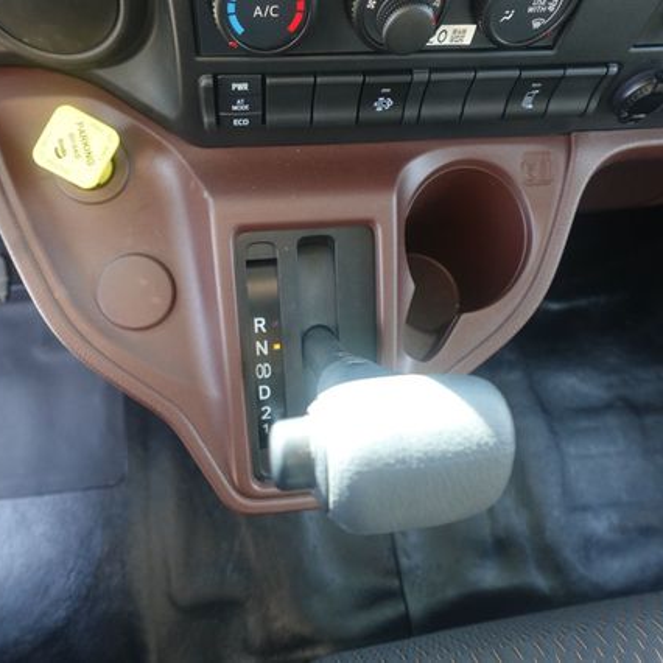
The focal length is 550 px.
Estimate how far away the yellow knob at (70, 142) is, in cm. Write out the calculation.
Endpoints: (39, 133), (113, 173)
Real span ≈ 5.6 cm
Span in the image = √((113 − 39)² + (173 − 133)²) = 84 px
Distance = focal length × real span ÷ span in the image = 550 × 5.6 ÷ 84 = 36.7 cm
